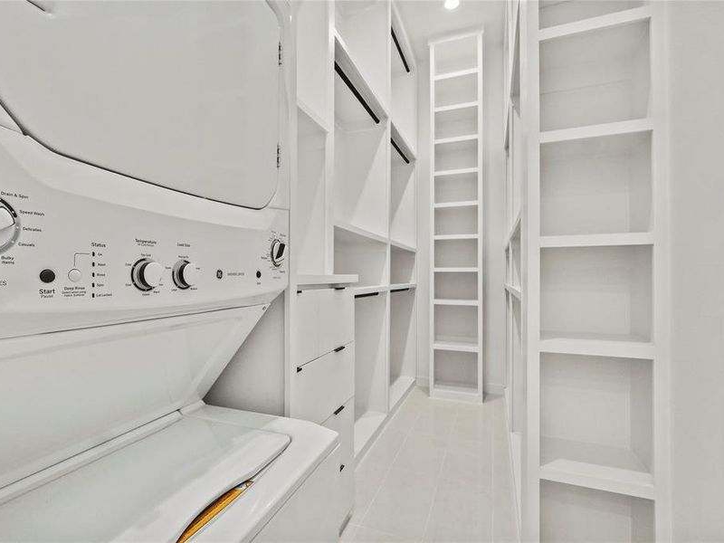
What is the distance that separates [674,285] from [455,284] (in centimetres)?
218

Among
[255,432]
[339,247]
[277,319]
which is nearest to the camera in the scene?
[255,432]

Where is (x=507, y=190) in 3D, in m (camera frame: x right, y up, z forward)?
(1.09, 0.61, 2.74)

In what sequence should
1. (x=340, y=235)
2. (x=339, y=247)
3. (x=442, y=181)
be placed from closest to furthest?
(x=340, y=235)
(x=339, y=247)
(x=442, y=181)

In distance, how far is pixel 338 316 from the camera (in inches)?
52.2

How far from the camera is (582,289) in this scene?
51.6 inches

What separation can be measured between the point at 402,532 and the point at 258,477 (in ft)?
3.57

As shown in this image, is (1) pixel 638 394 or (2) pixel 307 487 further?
(1) pixel 638 394

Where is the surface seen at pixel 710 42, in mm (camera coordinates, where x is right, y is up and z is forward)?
(860, 569, 923)

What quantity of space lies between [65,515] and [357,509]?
1.30 meters

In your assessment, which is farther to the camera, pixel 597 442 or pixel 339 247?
pixel 339 247

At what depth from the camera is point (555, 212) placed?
4.43 ft

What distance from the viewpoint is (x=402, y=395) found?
282cm

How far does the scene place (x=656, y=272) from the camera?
1091mm

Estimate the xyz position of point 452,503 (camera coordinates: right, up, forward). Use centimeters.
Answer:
(39, -102, 159)

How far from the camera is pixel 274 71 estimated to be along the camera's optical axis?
83 centimetres

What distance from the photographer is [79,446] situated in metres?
0.61

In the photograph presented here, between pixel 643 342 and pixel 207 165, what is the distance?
132 cm

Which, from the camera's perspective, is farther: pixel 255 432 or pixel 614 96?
pixel 614 96

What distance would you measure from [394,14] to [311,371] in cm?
266

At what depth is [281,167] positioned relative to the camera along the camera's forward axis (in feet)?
2.86

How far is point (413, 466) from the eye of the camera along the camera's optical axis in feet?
6.18

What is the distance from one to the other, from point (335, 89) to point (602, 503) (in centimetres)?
233
